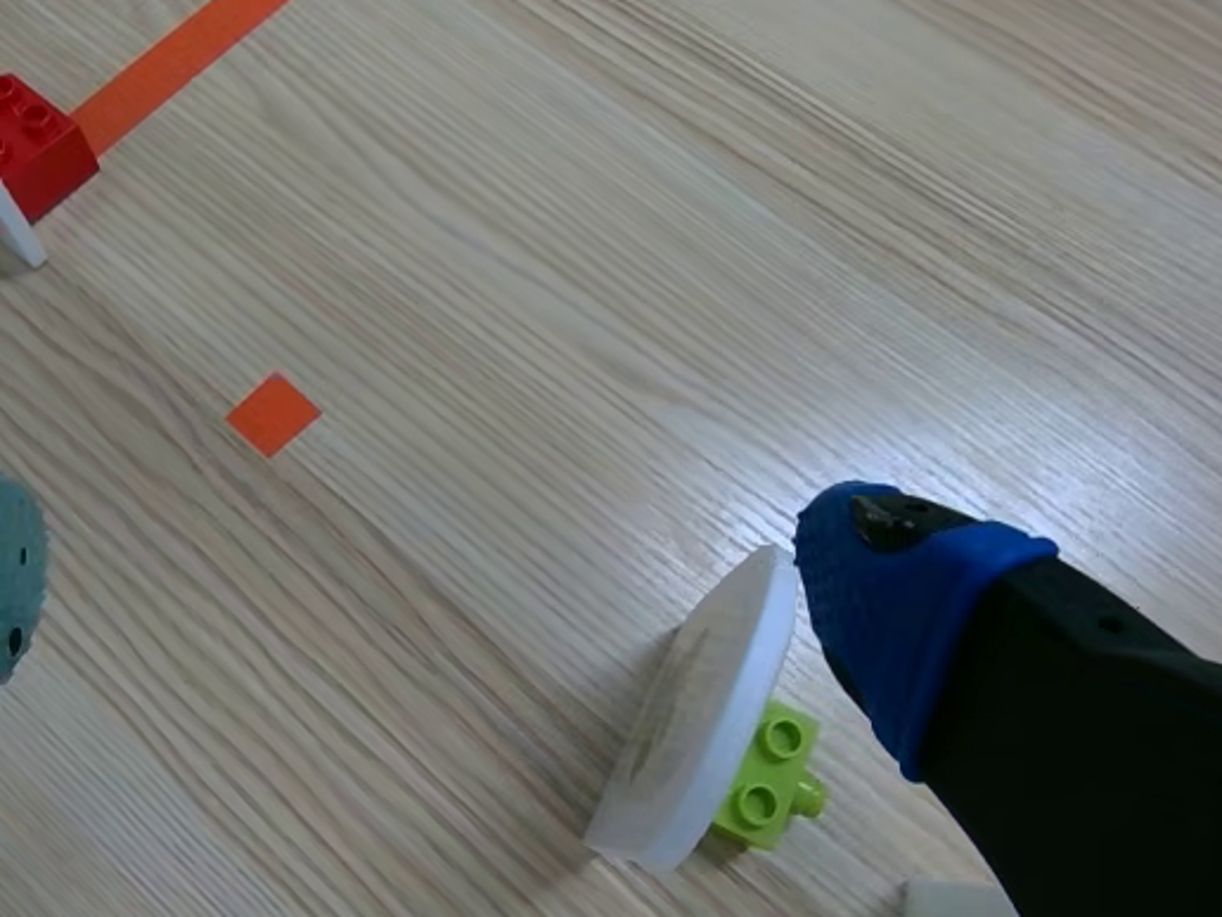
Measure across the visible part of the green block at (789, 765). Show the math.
Real span ≈ 3.2 cm
Opposite edges: (753, 844), (812, 719)
Span in the image = √((812 − 753)² + (844 − 719)²) = 138 px
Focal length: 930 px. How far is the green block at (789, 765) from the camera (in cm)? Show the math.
Depth = focal length × real span ÷ span in the image = 930 × 3.2 ÷ 138 = 21.6 cm
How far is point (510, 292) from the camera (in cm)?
27.7
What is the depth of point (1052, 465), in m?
0.26
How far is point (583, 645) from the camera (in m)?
0.24
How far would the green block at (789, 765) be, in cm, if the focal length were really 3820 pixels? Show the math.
Depth = focal length × real span ÷ span in the image = 3820 × 3.2 ÷ 138 = 88.6 cm
